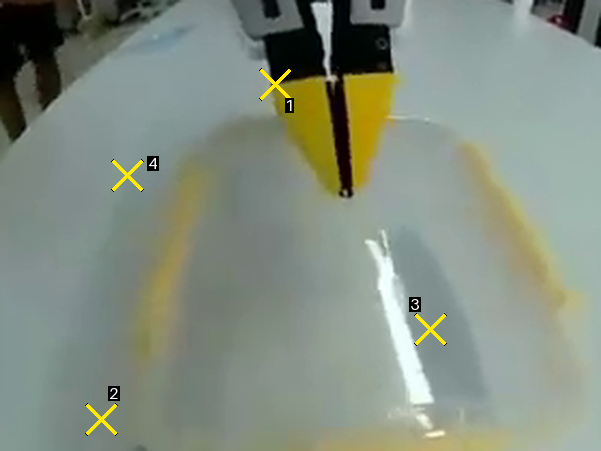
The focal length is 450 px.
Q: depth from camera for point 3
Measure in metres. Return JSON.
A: {"estimate_m": 0.23}
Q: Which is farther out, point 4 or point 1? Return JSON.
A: {"estimate": "point 4"}
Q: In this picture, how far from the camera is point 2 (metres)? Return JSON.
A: {"estimate_m": 0.19}
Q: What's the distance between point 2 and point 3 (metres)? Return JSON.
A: {"estimate_m": 0.17}
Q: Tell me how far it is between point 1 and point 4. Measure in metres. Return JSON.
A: {"estimate_m": 0.25}
